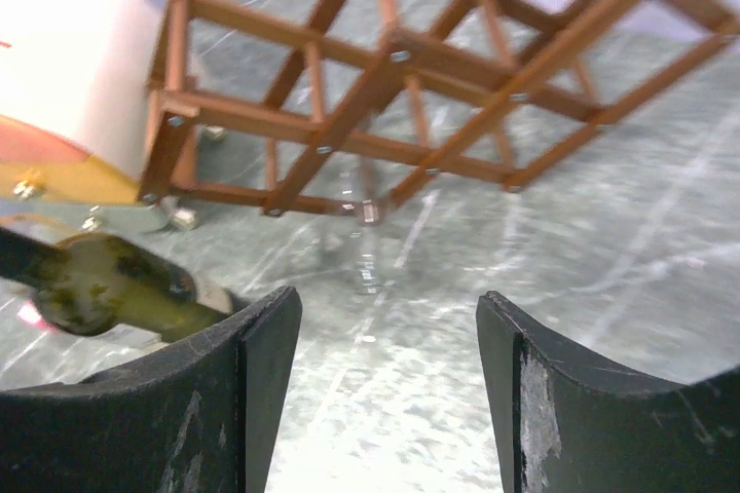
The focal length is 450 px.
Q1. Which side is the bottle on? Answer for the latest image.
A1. left

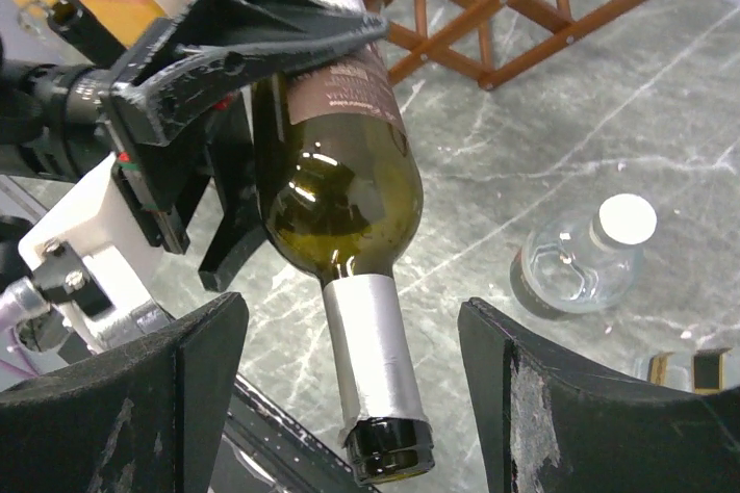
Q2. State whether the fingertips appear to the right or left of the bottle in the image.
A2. left

